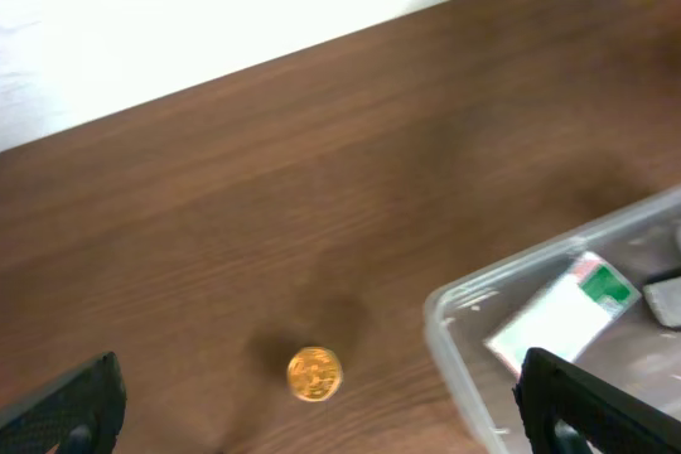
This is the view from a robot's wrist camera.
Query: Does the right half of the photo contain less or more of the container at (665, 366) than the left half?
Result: More.
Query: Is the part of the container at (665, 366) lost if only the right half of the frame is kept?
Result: No.
